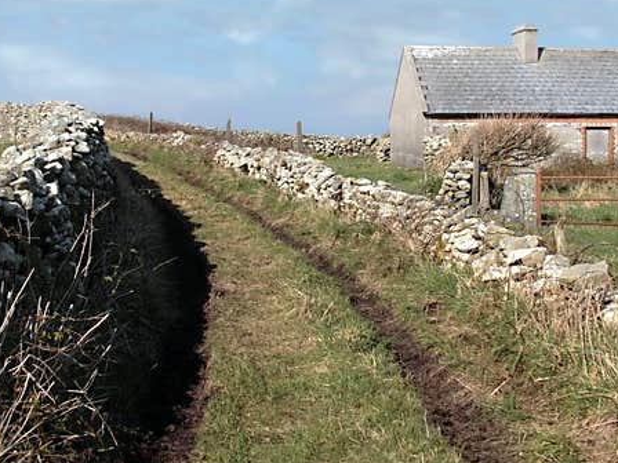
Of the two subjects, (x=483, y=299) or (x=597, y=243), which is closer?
(x=483, y=299)

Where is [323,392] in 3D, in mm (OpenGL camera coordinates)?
(138, -1545, -8556)

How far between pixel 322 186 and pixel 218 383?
9903 millimetres

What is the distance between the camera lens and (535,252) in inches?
419

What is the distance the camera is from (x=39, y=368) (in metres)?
6.70

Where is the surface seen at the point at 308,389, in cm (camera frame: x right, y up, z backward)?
(-1, -155, -872)

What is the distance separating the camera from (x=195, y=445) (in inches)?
297

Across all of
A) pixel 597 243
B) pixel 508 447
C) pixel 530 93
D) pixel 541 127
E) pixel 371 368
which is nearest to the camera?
pixel 508 447

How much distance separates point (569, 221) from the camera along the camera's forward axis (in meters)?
20.4

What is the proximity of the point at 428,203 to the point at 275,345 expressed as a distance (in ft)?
16.9

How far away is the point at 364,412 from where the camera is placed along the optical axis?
7.91 metres

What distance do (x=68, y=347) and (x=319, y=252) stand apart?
795 cm

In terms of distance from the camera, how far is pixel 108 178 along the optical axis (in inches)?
699

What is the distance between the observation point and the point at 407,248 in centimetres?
1376

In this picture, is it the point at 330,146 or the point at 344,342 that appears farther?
the point at 330,146

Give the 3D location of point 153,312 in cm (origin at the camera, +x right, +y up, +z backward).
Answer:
(-198, -103, -1132)

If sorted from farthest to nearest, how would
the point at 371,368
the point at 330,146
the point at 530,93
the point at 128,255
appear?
the point at 330,146 > the point at 530,93 > the point at 128,255 > the point at 371,368

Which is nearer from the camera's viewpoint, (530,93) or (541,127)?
(541,127)

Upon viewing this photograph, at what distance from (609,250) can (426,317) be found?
269 inches

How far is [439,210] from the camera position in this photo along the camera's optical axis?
1386 centimetres

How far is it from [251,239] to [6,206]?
8509 millimetres

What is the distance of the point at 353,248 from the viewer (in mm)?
14666

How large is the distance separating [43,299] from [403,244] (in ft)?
23.1
